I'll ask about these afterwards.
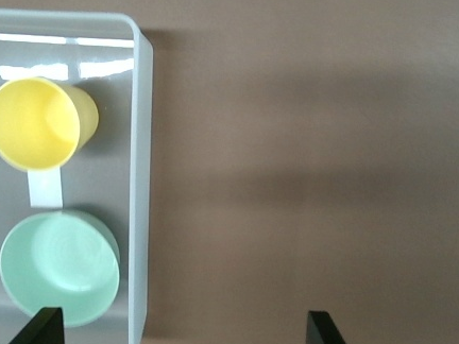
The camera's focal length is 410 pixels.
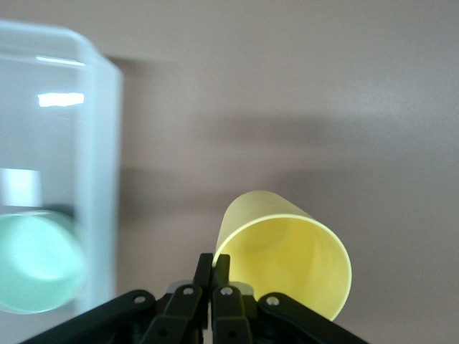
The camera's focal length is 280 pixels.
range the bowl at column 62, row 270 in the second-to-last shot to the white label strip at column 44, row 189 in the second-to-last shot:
9.2cm
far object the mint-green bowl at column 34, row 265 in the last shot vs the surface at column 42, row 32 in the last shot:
the mint-green bowl at column 34, row 265 in the last shot
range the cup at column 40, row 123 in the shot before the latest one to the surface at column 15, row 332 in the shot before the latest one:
22.5cm
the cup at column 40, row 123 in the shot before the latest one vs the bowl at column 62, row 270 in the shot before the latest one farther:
the bowl
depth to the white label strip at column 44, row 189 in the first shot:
42.2cm
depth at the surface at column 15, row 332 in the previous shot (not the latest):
42.3cm
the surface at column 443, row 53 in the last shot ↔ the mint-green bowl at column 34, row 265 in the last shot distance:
56.3cm
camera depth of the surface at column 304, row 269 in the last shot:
20.3cm
